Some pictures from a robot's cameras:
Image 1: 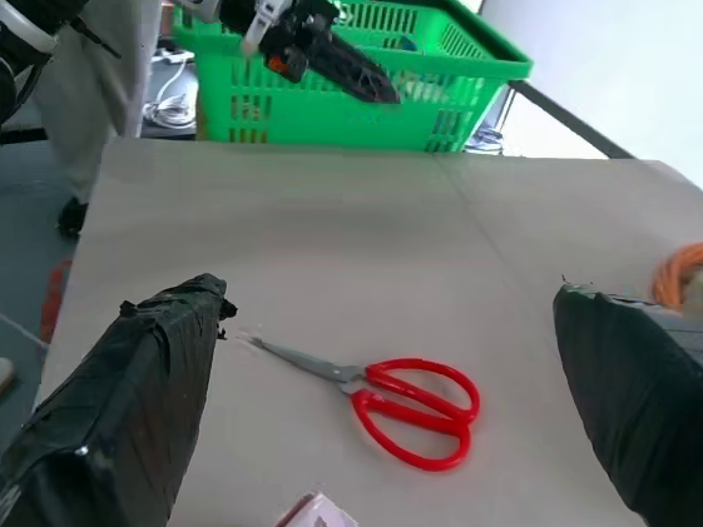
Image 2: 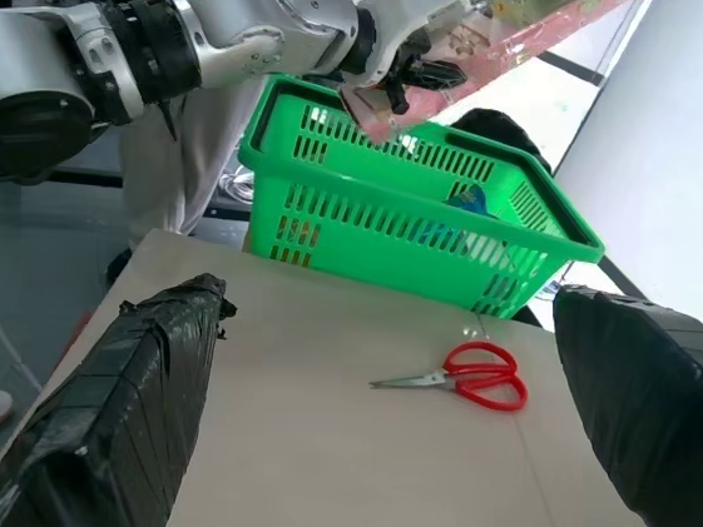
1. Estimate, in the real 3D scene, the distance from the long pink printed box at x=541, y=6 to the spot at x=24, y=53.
Around 35.3 cm
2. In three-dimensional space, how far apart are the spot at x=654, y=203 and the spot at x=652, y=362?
Around 104.6 cm
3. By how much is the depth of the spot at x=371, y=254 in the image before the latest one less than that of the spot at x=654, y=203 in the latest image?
52.0 cm
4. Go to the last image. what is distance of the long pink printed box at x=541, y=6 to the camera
Around 38.2 cm
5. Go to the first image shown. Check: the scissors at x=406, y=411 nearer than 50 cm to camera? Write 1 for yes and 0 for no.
1
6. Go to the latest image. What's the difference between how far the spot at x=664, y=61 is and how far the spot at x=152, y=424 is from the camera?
Around 94.8 cm
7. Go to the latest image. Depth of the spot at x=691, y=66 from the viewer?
Around 96.0 cm
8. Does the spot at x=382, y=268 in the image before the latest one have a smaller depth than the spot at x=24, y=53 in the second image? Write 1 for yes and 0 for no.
0
